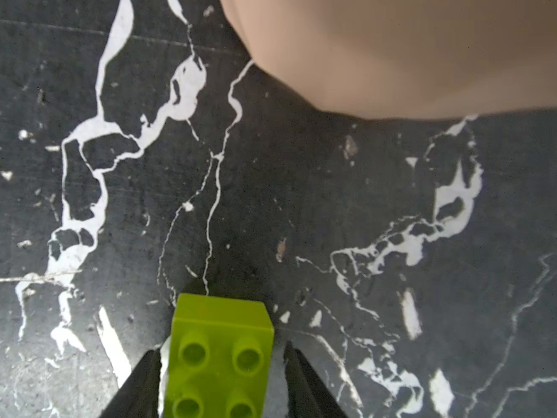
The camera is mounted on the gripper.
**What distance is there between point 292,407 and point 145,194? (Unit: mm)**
About 81 mm, straight-line.

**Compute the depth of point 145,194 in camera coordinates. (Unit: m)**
Roughly 0.095 m.

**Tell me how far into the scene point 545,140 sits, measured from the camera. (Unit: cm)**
13.0 cm.

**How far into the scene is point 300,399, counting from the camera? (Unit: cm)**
The depth is 8.3 cm.

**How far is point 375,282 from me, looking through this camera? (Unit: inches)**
Roughly 4.7 in from the viewpoint.

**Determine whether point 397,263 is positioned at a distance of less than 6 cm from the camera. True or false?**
False

